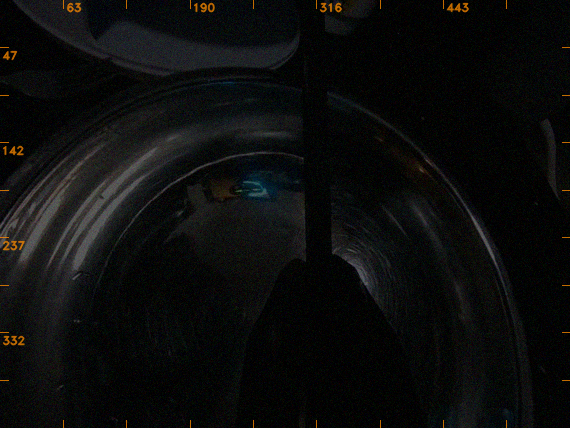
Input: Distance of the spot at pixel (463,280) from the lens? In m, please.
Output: approximately 0.146 m
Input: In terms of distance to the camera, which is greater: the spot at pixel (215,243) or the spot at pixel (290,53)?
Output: the spot at pixel (290,53)
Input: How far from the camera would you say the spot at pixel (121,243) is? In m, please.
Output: approximately 0.128 m
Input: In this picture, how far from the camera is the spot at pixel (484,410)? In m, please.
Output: approximately 0.127 m
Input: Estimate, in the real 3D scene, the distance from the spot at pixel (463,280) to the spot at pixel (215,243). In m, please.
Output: approximately 0.101 m
